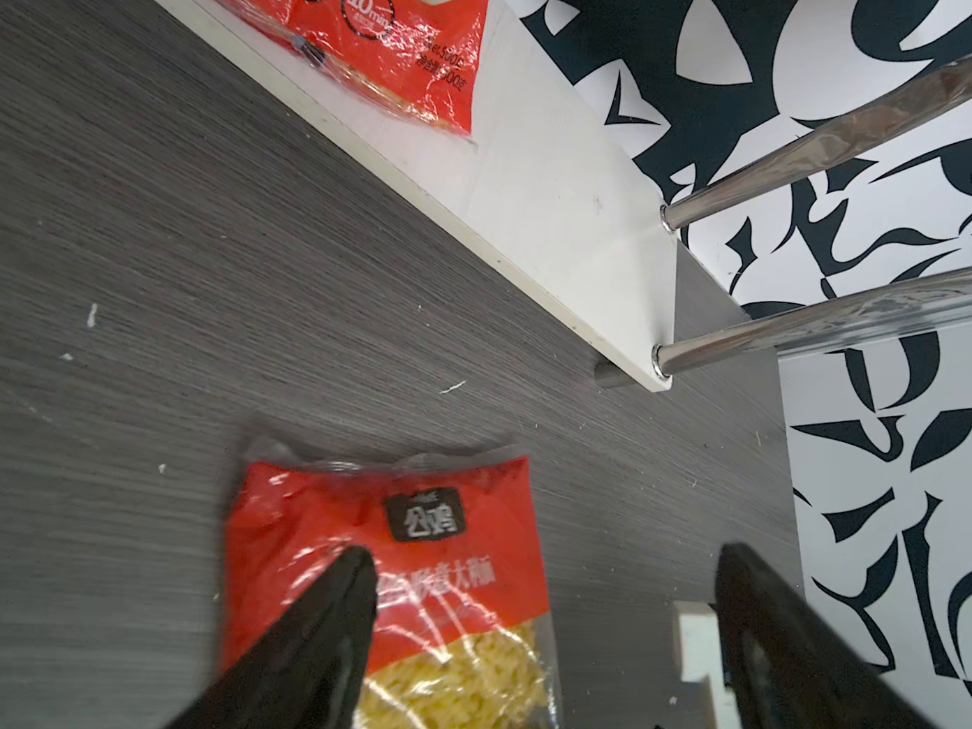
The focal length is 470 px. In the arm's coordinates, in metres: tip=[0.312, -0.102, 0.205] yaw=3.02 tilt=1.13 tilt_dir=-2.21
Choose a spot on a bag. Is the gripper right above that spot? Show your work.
Bag: at (458, 683)
Going straight down, the gripper lands at: (248, 561)
Gap right in the image ≈ 0.100 m
Gap up in the image ≈ -0.053 m
Image right, in the arm's axes = (cos(yaw), sin(yaw)) = (cos(3.02), sin(3.02)) = (-0.993, 0.121)
Image up, in the arm's axes = (-sin(yaw), cos(yaw)) = (-0.121, -0.993)
Move = gap right × image right + gap up × image up = 0.100 × (-0.993, 0.121) + (-0.053) × (-0.121, -0.993) = (-0.093, 0.065) m
New position = tip + move = (0.312, -0.102) + (-0.093, 0.065) = (0.219, -0.037) m
Length of the move = √((-0.093)² + 0.065²) = 0.113 m
Lined up (within 0.02 m)? 0.113 ≥ 0.02, so no
